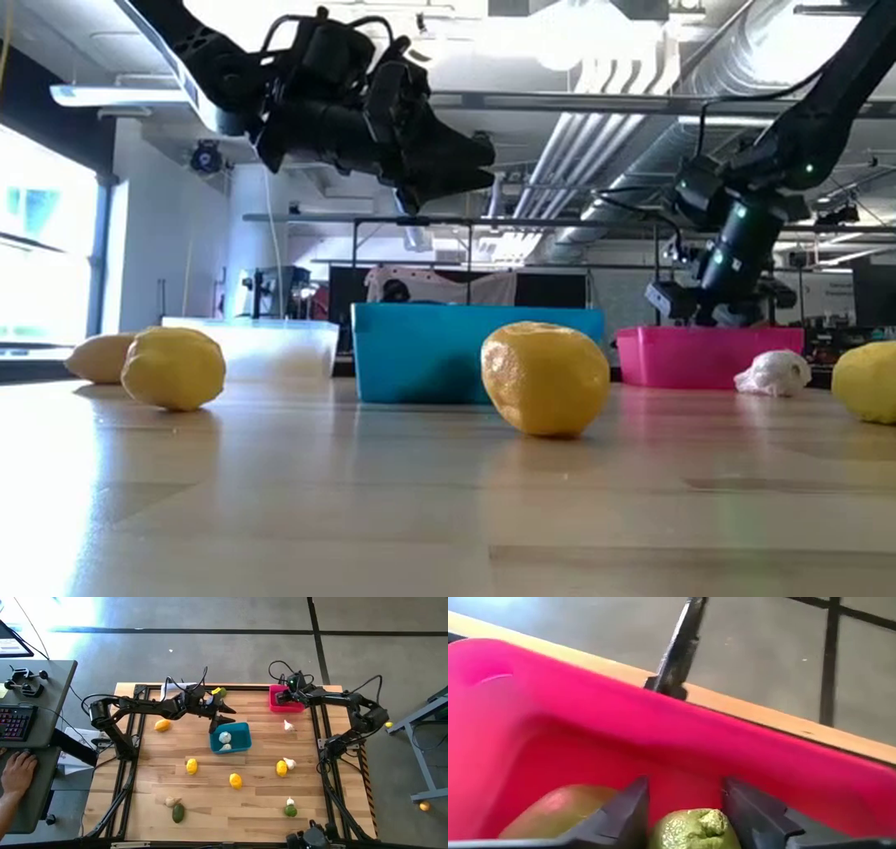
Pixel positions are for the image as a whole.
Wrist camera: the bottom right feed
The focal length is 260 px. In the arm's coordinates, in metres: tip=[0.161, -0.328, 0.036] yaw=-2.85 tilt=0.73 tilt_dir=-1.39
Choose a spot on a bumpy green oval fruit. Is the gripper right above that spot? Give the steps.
Bumpy green oval fruit: pixel (694, 846)
Where the gripper would land: (678, 798)
Error right in the image ~ -0.005 m, after correcting for the viewing angle (in raw pixels, the point is right of the landing spot)
Error up in the image ~ -0.024 m
Image right, in the arm's axes = (cos(yaw), sin(yaw)) = (cos(-2.85), sin(-2.85)) = (-0.958, -0.287)
Image up, in the arm's axes = (-sin(yaw), cos(yaw)) = (0.287, -0.958)
Move = error right * image right + error up * image up = -0.005 * (-0.958, -0.287) + (-0.024) * (0.287, -0.958) = (-0.002, 0.024) m
New position = tip + move = (0.161, -0.328) + (-0.002, 0.024) = (0.159, -0.304) m
Length of the move = sqrt((-0.002)**2 + 0.024**2) = 0.024 m
Lined up (within 0.02 m)? 0.024 >= 0.02, so no
